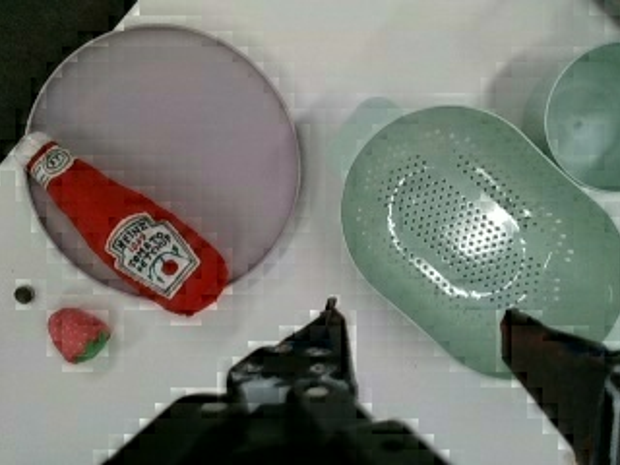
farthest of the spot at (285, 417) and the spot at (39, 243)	spot at (39, 243)
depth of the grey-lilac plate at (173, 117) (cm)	56
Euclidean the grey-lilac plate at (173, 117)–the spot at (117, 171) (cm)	7
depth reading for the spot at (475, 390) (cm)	58
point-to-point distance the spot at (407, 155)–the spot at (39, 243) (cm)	36
